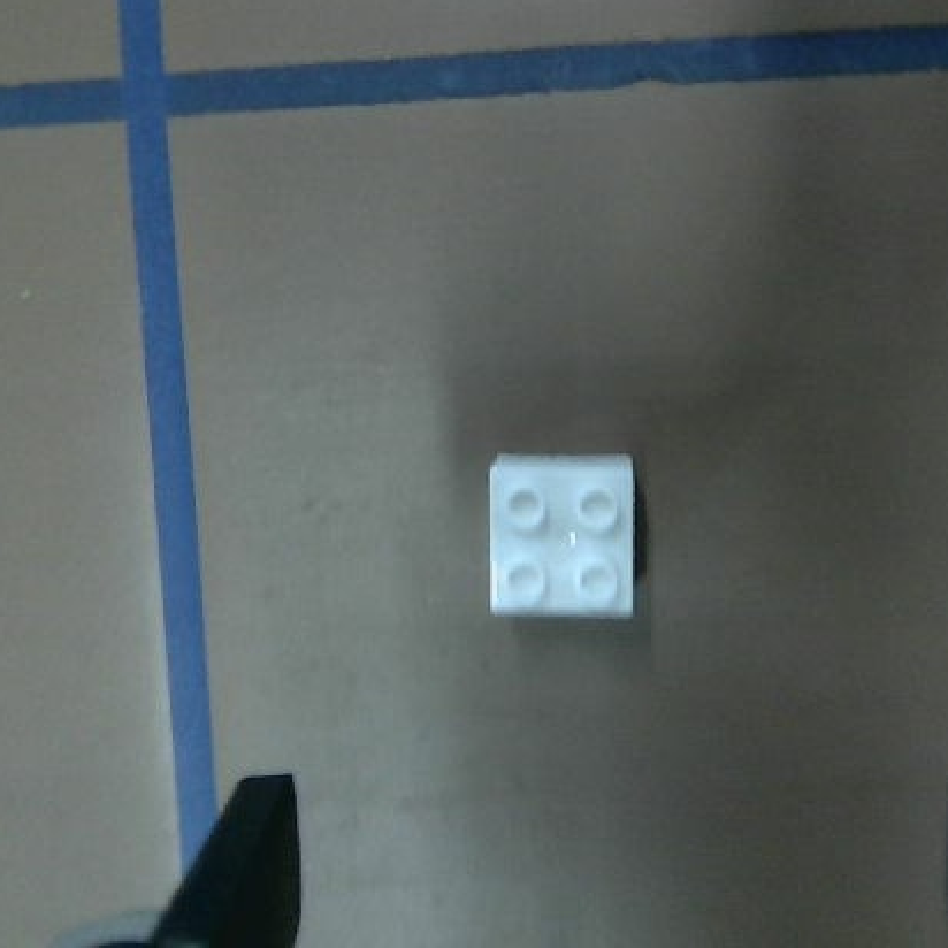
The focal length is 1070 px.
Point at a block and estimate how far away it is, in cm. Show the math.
Position in the image: (557, 509)
Endpoints: (562, 456), (562, 615)
Span in pixels = 615 - 456 = 159 px
Physical span ≈ 3.5 cm
Distance = focal length * physical span / span in pixels = 1070 * 3.5 / 159 = 23.6 cm
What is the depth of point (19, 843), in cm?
27.0
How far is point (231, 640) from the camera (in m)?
0.262
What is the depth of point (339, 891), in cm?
26.6
